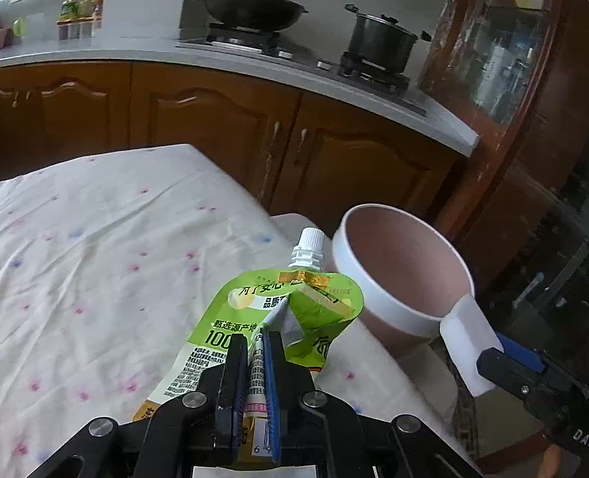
Q1. What is the distance between the camera and pixel column 386, row 261 (millimeters)? Return JSON.
A1. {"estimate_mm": 487}

Q2. What is the distance between the camera and the pink bin near column 405, row 275 (millimeters)? Return JSON.
A2. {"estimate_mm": 479}

Q3. What is the distance between the camera and the dark wok near column 251, row 7 (millimeters)? Return JSON.
A3. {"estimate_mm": 714}

Q4. What is the distance between the camera and the cloth-covered table near column 78, row 246 (millimeters)? Return JSON.
A4. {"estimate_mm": 248}

Q5. What is the distance between the camera and the lidded pot near column 380, row 39 (millimeters)? Return JSON.
A5. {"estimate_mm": 768}

